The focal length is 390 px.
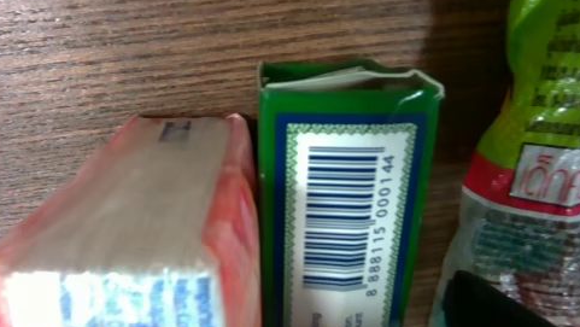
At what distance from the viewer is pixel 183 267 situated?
0.042 m

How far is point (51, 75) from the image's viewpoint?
77mm

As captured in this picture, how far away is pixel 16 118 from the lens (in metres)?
0.079

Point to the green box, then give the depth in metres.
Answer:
(345, 203), 0.067 metres

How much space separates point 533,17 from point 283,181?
5.3cm

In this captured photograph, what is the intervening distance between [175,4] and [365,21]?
0.039 metres

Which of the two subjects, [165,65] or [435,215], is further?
[435,215]

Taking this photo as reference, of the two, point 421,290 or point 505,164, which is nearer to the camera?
point 505,164

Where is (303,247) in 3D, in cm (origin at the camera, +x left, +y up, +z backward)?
(-0.2, -1.5, -7.0)

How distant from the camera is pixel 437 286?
108 mm

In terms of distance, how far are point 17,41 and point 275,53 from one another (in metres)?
0.051

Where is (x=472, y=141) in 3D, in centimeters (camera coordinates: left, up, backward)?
(-4.3, 0.5, -9.4)

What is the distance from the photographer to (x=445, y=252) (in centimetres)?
10.5

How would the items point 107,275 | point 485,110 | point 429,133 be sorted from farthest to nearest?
1. point 485,110
2. point 429,133
3. point 107,275

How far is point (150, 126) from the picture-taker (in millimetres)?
79

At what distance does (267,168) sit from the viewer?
66 mm

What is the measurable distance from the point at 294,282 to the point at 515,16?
64 mm

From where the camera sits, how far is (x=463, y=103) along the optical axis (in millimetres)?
90

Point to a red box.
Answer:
[134, 252]
